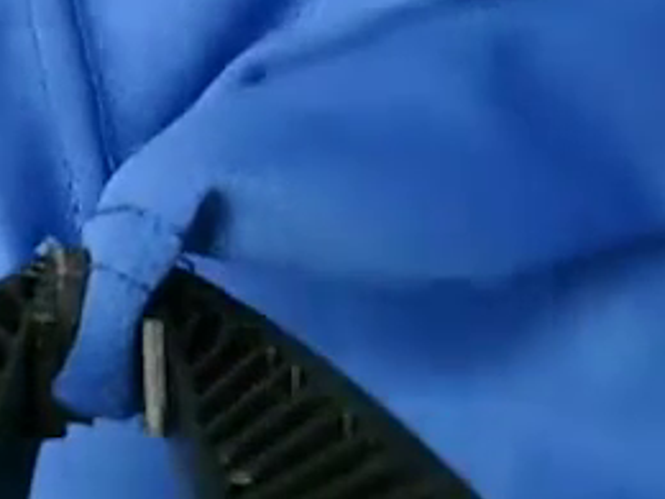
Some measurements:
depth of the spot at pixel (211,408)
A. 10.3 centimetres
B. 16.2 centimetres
A.
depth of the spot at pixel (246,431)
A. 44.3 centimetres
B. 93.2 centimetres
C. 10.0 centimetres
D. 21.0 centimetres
C.
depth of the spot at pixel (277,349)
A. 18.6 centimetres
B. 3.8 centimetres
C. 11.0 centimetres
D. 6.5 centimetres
C.
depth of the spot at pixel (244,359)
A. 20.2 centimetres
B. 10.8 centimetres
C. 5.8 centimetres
B.
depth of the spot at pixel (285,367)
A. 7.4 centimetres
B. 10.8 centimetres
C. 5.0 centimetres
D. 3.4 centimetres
B.
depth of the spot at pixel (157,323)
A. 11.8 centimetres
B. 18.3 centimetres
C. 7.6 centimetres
A.
